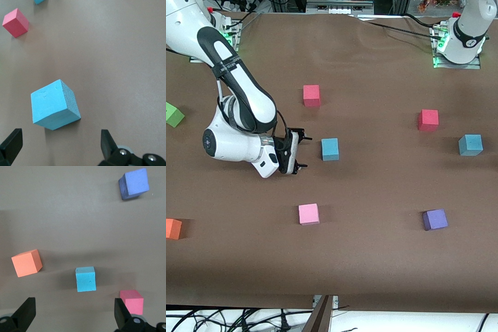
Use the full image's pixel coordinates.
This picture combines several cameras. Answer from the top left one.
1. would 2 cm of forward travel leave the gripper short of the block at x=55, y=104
yes
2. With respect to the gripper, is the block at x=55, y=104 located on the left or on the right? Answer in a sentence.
I'm going with left.
